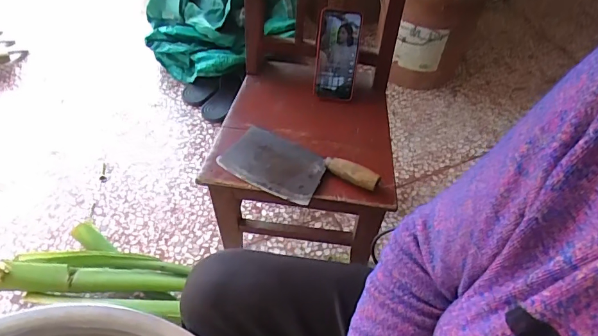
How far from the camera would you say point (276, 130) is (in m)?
0.762

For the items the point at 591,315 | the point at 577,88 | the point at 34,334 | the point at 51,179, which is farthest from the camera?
the point at 51,179

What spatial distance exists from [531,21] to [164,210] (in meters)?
1.299

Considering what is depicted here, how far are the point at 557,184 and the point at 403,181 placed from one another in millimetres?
920

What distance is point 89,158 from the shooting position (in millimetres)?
1071

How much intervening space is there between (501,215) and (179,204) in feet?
2.900

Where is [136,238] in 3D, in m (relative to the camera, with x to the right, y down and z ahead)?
(-0.374, 0.162, 0.979)

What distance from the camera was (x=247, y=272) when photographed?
1.592 ft

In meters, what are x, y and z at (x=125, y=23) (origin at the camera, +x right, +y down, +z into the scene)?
(-0.547, -0.456, 1.341)

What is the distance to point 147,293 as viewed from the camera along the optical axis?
881mm

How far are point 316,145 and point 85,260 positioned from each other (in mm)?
537

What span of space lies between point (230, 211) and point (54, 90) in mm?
803

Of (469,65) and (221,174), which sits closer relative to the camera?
(221,174)

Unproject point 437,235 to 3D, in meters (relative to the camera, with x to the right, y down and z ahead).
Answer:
(0.105, 0.051, 0.322)

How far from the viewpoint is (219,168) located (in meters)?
0.711

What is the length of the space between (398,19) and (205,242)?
0.647 m

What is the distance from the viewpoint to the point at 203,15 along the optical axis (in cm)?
107.9

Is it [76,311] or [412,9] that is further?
[412,9]

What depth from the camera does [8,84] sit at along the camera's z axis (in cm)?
117.4

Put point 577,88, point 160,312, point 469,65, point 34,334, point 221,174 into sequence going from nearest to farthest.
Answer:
point 577,88 → point 34,334 → point 221,174 → point 160,312 → point 469,65

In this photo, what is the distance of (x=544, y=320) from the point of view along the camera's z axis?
8.11 inches

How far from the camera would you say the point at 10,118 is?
116.0 cm

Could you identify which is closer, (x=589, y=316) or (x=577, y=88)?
(x=589, y=316)
